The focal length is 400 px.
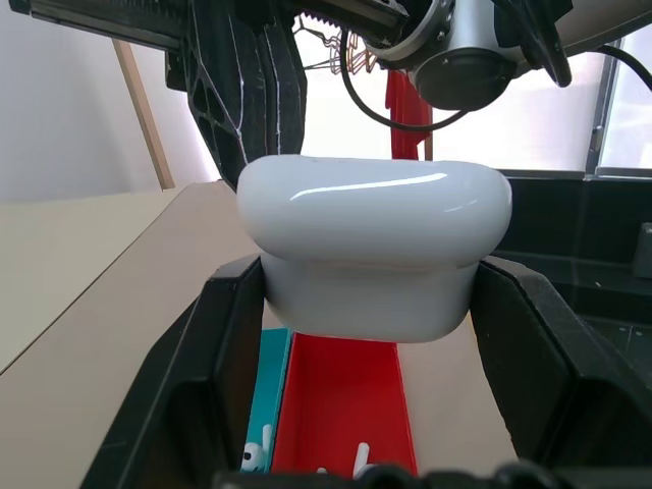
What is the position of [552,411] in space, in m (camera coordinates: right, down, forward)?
(0.036, 0.026, 0.063)

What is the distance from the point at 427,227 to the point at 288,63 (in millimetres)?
57

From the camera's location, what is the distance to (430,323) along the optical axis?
9.2 centimetres

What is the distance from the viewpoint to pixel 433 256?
0.249 ft

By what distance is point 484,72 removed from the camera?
0.230 m

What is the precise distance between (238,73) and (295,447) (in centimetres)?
21.6

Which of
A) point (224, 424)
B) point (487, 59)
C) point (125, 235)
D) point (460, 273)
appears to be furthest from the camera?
point (125, 235)

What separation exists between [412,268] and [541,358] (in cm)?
2.8

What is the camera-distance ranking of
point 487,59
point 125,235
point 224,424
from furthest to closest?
point 125,235 → point 487,59 → point 224,424

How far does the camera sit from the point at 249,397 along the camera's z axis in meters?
0.083

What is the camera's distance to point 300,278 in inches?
3.62

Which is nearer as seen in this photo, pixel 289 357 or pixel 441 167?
pixel 441 167

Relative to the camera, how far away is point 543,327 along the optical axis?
0.067 meters

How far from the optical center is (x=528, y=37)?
0.183 meters

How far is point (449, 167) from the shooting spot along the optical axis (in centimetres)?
7.6

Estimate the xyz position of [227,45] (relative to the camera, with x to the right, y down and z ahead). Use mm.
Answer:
(-23, -49, 96)

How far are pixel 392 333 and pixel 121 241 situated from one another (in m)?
0.580

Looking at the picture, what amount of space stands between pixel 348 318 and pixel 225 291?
3.1cm

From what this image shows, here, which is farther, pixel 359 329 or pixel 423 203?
pixel 359 329

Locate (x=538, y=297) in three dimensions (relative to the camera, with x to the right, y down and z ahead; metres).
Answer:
(0.039, 0.009, 0.072)

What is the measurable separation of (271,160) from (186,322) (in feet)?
0.116

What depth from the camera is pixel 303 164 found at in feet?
0.262

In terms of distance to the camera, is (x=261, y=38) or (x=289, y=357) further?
(x=289, y=357)
